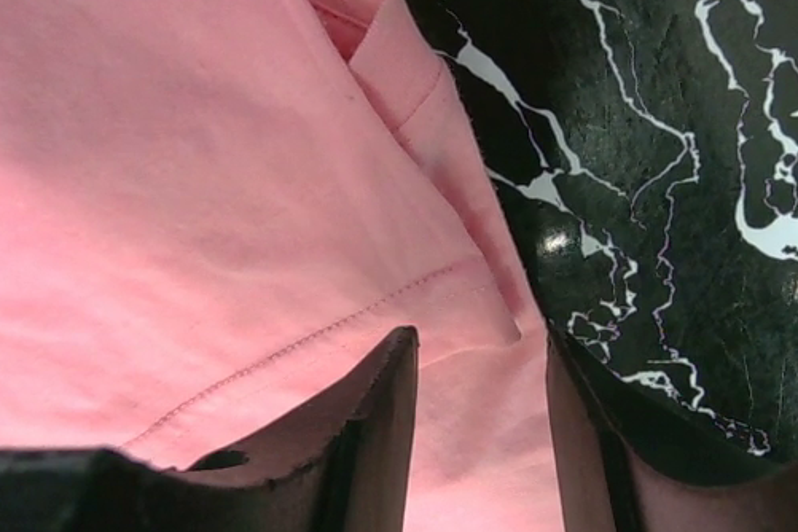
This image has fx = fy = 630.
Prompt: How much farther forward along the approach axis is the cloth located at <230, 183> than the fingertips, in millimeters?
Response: About 17 millimeters.

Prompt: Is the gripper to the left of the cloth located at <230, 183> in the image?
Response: No.

